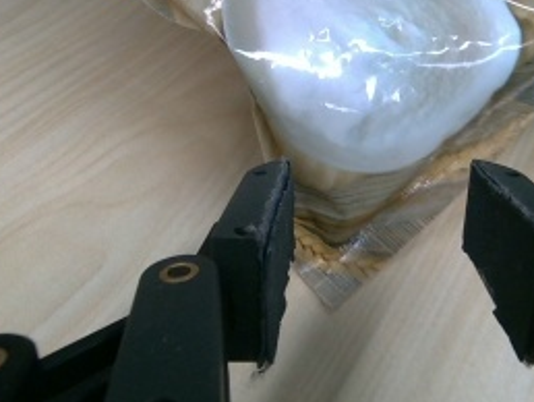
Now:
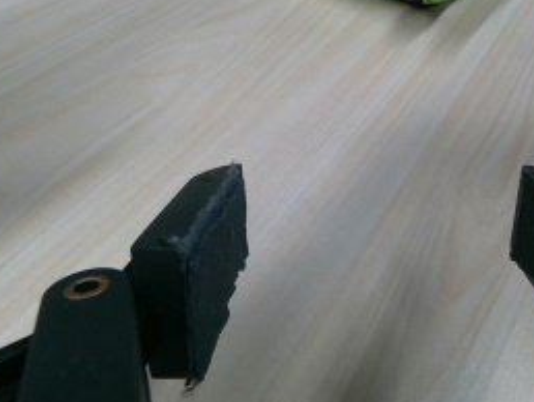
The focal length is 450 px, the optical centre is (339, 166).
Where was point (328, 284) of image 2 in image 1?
out of view
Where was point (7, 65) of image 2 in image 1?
out of view
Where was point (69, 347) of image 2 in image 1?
on the gripper
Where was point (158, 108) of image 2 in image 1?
[112, 276]
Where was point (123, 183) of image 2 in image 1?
out of view
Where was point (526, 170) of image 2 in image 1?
on the gripper
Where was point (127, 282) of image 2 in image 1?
on the gripper
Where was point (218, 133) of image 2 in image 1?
hidden
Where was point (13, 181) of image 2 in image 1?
out of view
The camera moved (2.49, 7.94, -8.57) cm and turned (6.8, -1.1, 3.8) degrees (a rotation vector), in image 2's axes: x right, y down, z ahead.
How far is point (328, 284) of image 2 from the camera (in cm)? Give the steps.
Match in image 1: out of view, so can't triangulate
Depth ≈ 16.0 cm
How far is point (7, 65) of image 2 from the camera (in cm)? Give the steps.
Match in image 1: out of view, so can't triangulate
Depth ≈ 22.6 cm
